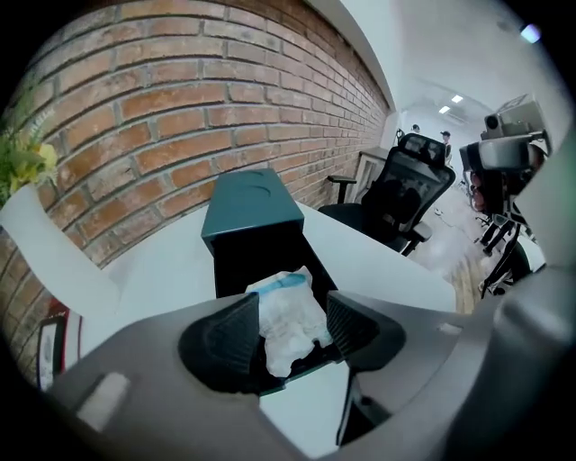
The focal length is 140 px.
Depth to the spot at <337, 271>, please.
8.5 inches
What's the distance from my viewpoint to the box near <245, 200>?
9.2 inches
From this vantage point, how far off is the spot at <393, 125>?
62.8 inches
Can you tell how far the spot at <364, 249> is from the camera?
9.9 inches
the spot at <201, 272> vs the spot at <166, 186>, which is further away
the spot at <166, 186>
